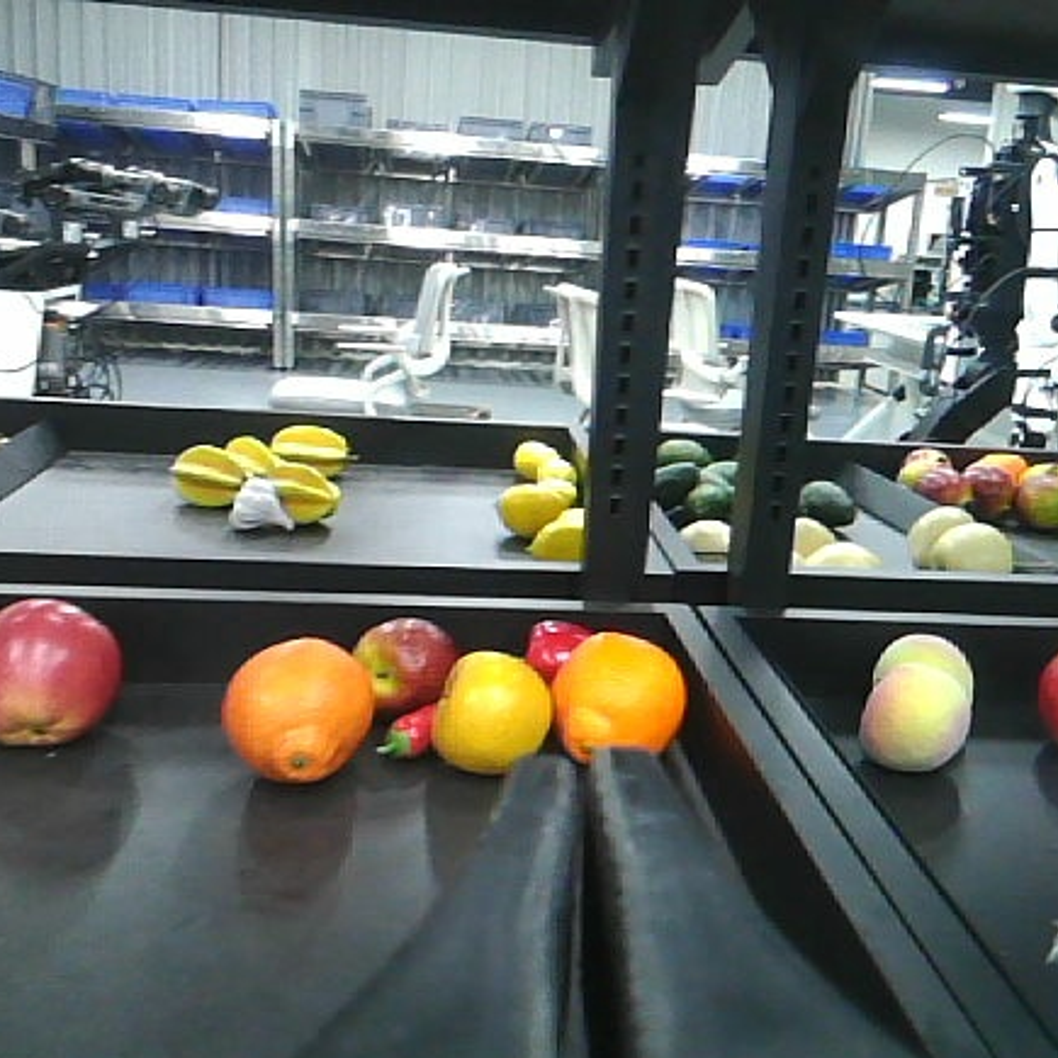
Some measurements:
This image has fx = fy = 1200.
Which side of the orange at pixel [300, 699] is the inner side, facing the bright pink-red apple, in the image, left or right? -> Left
If a scanner bar swept this photo starting at its right side, which would it pass over sooner, the orange at pixel [300, 699] or the bright pink-red apple? -> The orange
